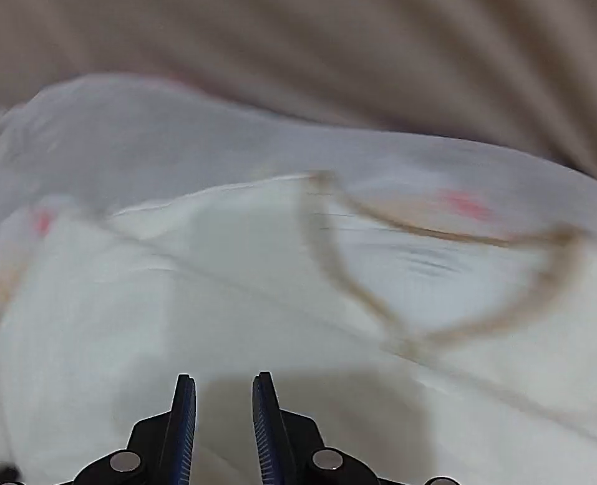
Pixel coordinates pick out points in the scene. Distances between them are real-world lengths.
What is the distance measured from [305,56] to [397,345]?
0.759 ft

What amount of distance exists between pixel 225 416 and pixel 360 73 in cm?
26.7

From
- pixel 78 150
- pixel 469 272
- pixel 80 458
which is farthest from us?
pixel 78 150

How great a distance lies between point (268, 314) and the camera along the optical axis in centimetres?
21.2

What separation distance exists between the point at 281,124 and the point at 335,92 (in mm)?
63

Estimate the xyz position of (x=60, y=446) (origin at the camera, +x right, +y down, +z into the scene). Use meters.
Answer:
(-0.125, 0.109, 0.157)

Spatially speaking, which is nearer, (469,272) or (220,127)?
(469,272)

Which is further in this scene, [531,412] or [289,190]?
[289,190]

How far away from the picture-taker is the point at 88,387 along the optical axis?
0.18 m

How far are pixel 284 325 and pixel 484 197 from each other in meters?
0.18

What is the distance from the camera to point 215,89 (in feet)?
1.15

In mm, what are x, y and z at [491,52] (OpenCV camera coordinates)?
(147, -141, 234)

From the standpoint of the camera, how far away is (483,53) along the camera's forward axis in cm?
23.7

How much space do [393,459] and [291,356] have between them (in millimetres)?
78

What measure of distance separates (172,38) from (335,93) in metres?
0.16

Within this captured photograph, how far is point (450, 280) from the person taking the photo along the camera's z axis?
217 mm

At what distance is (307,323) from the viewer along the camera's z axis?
21.0 centimetres

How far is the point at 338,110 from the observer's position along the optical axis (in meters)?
0.33

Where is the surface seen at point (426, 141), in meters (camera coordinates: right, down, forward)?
(0.112, -0.088, 0.315)

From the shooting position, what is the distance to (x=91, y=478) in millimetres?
59

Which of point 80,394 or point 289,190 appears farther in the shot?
point 289,190

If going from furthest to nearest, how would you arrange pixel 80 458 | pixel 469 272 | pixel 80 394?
pixel 469 272 > pixel 80 394 > pixel 80 458

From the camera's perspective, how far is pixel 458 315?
0.20 m
